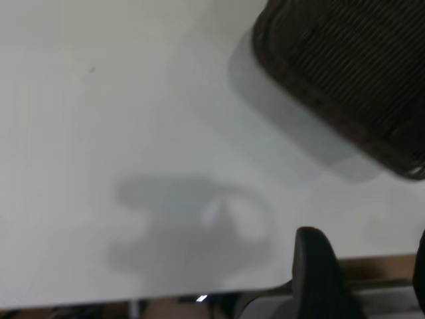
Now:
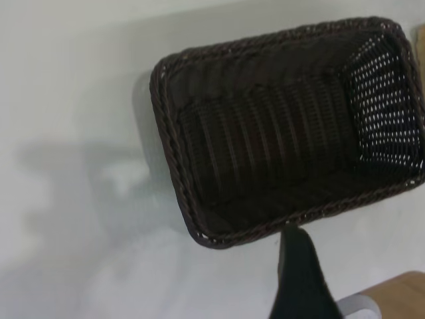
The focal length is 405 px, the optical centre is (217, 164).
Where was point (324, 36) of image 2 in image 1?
out of view
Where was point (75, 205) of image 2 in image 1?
[229, 50]
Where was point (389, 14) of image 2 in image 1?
out of view
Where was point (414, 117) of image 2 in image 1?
out of view
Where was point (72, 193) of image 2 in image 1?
[229, 37]
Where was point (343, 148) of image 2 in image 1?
out of view
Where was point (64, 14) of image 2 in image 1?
out of view
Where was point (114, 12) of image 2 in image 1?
out of view
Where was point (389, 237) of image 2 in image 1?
out of view
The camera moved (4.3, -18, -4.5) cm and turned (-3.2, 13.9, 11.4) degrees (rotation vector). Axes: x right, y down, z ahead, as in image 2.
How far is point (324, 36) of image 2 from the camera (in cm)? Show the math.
Same point in image 1: out of view, so can't triangulate
Depth by eye ≈ 42.1 cm
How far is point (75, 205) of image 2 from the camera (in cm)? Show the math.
Same point in image 1: (229, 50)
Lens distortion: small
Corrected for the turn = (229, 50) rotated by (3.2, -13.9, -11.4) degrees = (103, 31)
Shift in y = 31 − 205 = -174 px
Pixels from centre = 31 − 164 = -133 px
Depth = (focal length × move down − pixels from centre × move ahead) ÷ shift = (405 × (-18) − (-133) × (-4.5)) ÷ (-174) = (-7290 − 598.5) ÷ (-174) = -7888.5 ÷ (-174) = 45.3 cm
